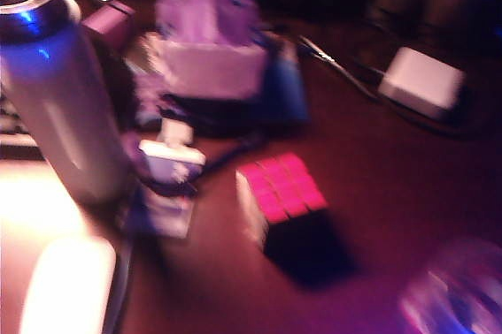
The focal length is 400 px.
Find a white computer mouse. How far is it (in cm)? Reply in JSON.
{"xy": [65, 302], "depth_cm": 31.8}
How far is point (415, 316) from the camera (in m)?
0.33
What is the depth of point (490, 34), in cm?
63.1
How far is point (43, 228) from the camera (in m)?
0.37
